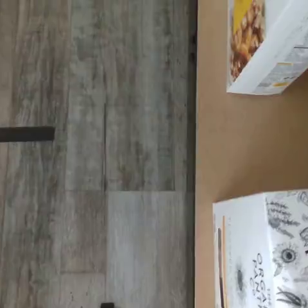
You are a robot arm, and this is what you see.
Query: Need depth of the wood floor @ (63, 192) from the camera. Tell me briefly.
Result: I'd say 18.5 inches.
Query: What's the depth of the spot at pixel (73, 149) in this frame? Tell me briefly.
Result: 18.9 inches from the camera.
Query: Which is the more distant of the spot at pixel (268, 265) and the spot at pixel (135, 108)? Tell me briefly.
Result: The spot at pixel (135, 108), I'd say.
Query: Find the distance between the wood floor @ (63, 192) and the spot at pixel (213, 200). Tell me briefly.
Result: They're about 7.3 inches apart.
